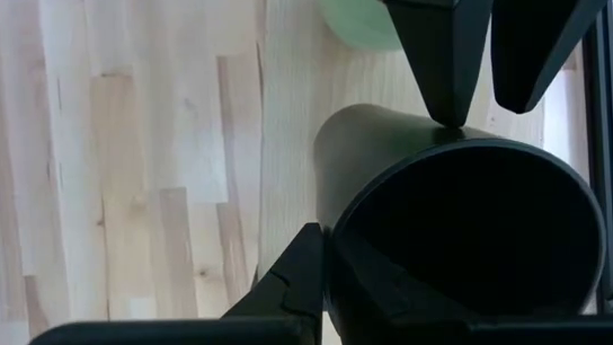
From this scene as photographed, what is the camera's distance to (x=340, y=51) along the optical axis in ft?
0.82

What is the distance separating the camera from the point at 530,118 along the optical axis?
26.1 cm

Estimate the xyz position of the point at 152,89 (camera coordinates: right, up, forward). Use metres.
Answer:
(-0.163, 0.087, 0.384)

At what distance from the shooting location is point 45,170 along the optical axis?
37.7 centimetres

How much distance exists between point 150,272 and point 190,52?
9.36 inches

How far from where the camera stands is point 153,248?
386 millimetres

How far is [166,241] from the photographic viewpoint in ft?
1.27

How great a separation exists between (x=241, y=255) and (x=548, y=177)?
33.1cm

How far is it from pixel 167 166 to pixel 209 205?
0.199 feet

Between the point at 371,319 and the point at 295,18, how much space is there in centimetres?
22.3

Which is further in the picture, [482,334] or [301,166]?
[301,166]

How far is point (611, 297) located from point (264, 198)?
1.372ft

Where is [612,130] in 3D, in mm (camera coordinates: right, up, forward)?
(339, 47, 411)

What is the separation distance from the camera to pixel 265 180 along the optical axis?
9.72 inches

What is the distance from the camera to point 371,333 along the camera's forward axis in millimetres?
70

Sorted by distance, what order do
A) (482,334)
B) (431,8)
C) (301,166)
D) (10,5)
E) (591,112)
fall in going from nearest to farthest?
(482,334) → (431,8) → (301,166) → (10,5) → (591,112)

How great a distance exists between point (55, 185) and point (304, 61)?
1.003 feet

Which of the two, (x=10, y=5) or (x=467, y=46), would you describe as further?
(x=10, y=5)

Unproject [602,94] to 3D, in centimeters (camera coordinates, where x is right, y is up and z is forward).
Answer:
(32.5, 8.6, 40.8)

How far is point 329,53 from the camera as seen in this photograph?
0.820 ft

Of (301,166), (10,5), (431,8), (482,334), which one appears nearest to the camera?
(482,334)

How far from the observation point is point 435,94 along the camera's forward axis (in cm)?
10.2

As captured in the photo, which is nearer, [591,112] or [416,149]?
[416,149]
